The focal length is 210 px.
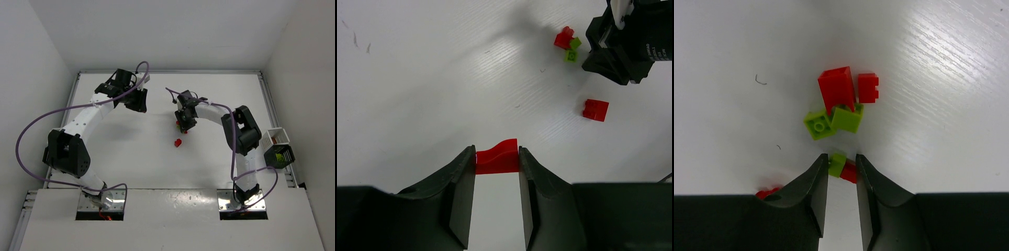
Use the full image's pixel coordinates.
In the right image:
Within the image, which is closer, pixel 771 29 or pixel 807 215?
pixel 807 215

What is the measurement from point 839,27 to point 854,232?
0.580 feet

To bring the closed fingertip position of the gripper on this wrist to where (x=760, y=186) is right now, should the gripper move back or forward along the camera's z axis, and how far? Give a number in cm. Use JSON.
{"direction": "forward", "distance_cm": 3.1}

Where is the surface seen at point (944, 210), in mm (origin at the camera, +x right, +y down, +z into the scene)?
(16, 13, 33)

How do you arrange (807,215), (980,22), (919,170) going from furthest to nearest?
(919,170) > (980,22) > (807,215)

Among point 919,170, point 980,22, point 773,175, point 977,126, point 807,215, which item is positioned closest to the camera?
point 807,215

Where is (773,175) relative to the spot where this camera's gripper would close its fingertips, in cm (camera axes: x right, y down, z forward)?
(-5.7, 1.8, 2.2)

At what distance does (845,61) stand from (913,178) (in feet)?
0.322

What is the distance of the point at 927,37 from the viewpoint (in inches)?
4.21

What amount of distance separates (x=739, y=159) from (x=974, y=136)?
17.5 centimetres

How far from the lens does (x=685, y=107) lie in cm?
14.9

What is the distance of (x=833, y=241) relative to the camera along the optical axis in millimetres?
206

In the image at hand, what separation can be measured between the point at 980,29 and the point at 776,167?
161mm

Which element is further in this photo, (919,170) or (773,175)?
(773,175)

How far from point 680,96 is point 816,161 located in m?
0.110

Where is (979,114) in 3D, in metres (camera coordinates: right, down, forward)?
(0.081, -0.008, 0.124)

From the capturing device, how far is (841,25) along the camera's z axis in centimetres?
10.9

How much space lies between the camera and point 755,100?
0.454 feet

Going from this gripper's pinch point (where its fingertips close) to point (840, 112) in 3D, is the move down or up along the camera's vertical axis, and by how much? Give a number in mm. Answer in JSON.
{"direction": "up", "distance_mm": 30}

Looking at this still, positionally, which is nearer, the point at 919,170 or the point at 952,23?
the point at 952,23

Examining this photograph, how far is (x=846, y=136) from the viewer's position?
5.65 inches

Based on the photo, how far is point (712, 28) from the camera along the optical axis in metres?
0.119

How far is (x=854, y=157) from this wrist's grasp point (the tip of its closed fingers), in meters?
0.010

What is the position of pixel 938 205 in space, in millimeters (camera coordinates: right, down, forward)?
(15, 13, 33)

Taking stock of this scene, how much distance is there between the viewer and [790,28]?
11.4 centimetres

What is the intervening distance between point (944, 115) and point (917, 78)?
3.0 cm

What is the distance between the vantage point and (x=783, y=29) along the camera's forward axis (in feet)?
0.375
